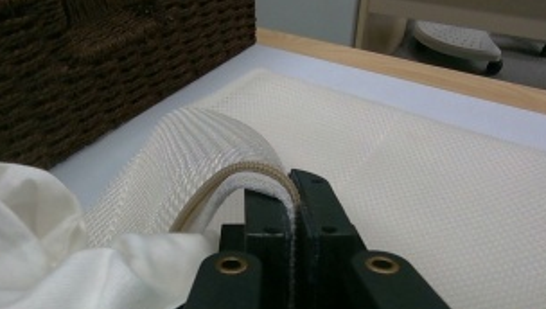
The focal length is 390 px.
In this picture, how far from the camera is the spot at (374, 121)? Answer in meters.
0.32
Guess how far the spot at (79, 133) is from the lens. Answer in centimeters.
29
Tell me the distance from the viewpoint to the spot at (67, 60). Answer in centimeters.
27
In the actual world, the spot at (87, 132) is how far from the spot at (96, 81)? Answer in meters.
0.04
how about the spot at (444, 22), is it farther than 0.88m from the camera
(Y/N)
Y
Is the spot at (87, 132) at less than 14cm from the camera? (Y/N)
N
